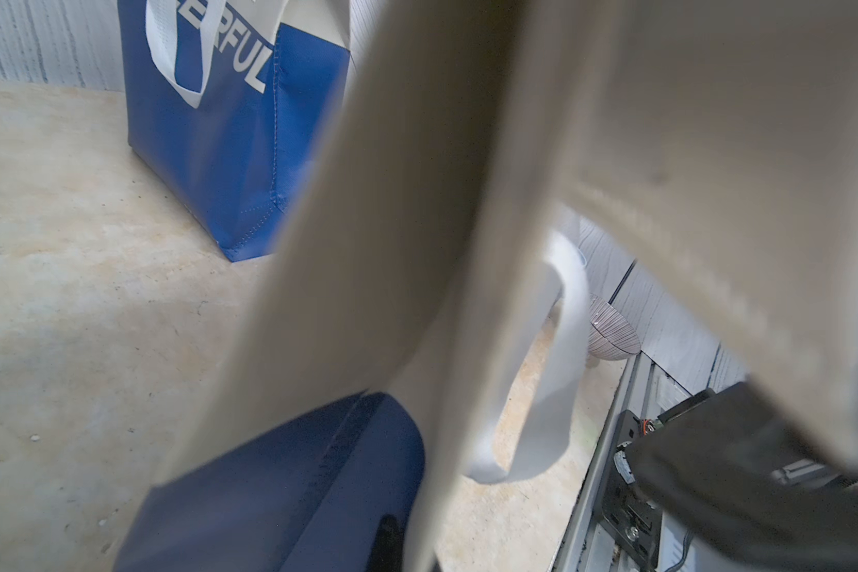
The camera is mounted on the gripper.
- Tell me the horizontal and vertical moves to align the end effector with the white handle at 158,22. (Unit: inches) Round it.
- Left by 7 inches, up by 6 inches
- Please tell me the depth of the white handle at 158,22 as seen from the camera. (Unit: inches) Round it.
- 10 inches
